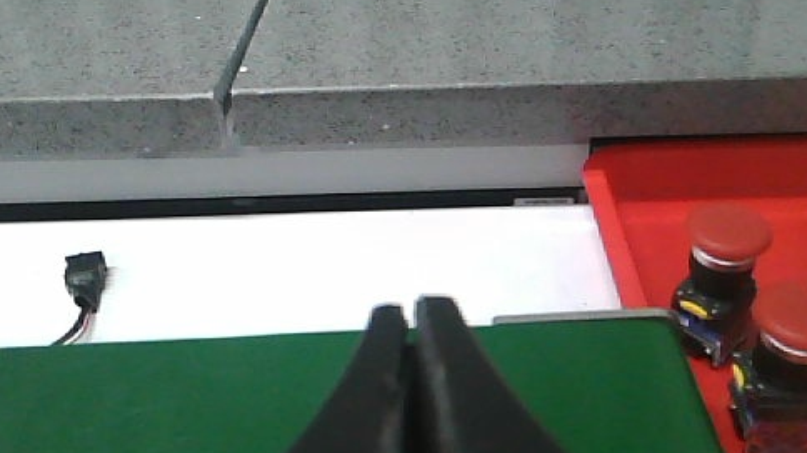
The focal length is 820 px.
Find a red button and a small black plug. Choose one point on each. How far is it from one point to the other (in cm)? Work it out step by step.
Red button: pixel (726, 230), depth ≈ 38.2 cm
Small black plug: pixel (85, 268), depth ≈ 47.9 cm
Gap in the image plane ≈ 33.6 cm
Depth gap = 47.9 − 38.2 = 9.7 cm
Distance = √(gap in the image plane² + depth gap²) = √(33.6² + 9.7²) = 35.0 cm
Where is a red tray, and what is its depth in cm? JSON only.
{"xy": [644, 185], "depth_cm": 52.1}
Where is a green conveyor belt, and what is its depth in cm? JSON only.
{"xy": [107, 452], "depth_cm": 30.7}
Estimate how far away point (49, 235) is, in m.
0.53
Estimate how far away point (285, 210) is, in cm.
54.7
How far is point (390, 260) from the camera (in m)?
0.49
